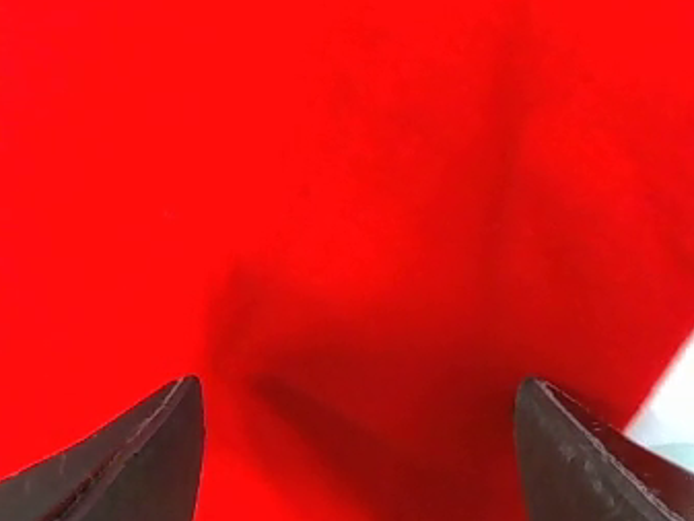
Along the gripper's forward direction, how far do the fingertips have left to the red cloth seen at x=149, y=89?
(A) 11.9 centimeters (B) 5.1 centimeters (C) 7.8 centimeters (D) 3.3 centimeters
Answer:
B
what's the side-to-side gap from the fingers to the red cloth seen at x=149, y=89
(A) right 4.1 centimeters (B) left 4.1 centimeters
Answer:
B
